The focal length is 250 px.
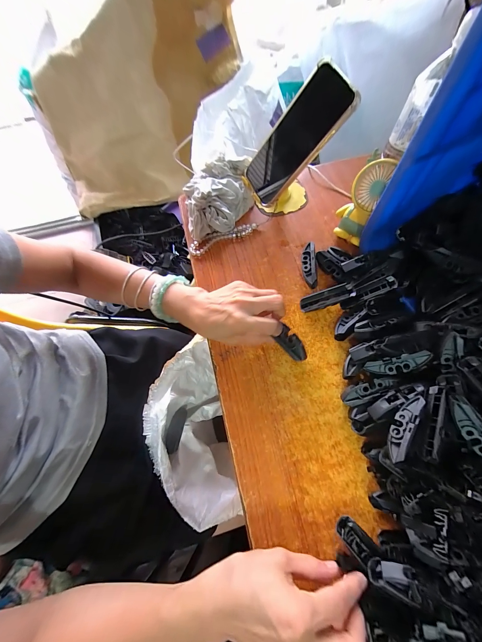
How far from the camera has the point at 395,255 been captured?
33.5cm

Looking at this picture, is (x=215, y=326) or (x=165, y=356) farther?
(x=165, y=356)

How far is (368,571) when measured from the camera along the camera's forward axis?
22.4 cm

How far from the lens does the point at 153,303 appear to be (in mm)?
325

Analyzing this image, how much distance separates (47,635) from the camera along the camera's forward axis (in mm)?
229

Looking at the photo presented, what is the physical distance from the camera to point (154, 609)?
22.2cm

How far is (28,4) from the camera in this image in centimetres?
76.0

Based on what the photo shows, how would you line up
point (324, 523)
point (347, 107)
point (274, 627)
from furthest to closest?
point (347, 107)
point (324, 523)
point (274, 627)

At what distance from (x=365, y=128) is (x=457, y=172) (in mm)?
844

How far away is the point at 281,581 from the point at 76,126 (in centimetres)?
115.1

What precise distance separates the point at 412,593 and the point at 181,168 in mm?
991

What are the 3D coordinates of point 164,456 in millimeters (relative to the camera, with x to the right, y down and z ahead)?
(-114, 202, 376)

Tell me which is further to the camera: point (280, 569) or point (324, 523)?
point (324, 523)

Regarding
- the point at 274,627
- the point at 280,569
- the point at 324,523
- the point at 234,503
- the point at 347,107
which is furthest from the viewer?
the point at 234,503

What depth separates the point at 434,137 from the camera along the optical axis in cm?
22.4

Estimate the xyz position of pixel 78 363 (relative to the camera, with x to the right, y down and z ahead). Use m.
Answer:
(-0.232, 0.061, 0.364)

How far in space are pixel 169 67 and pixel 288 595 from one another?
1.237 m

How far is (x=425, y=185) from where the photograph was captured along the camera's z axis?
283mm

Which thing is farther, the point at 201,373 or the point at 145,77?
the point at 145,77

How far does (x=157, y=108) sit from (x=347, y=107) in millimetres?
720

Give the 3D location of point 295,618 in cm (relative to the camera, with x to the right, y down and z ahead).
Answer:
(4.0, 21.9, 18.4)

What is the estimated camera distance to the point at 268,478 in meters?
0.278

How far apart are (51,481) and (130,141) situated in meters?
0.907
